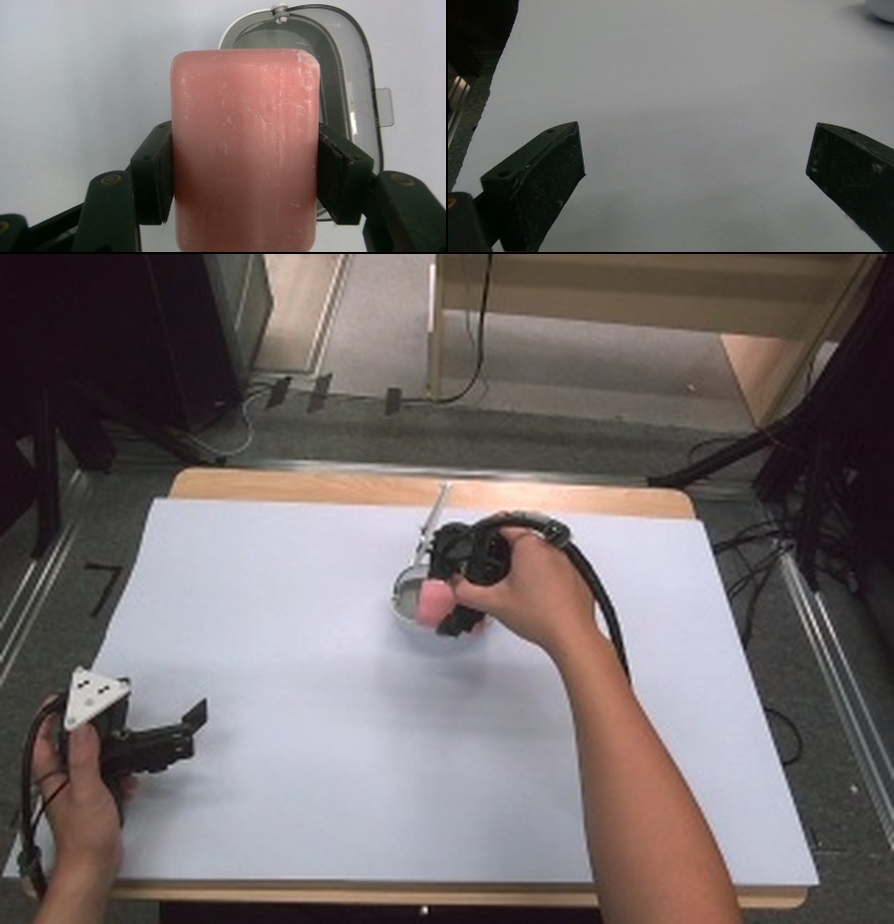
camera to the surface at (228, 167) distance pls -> 0.08 metres
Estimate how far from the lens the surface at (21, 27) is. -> 0.17 metres
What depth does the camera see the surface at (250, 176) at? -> 0.08 metres
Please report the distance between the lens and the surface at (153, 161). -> 0.07 metres
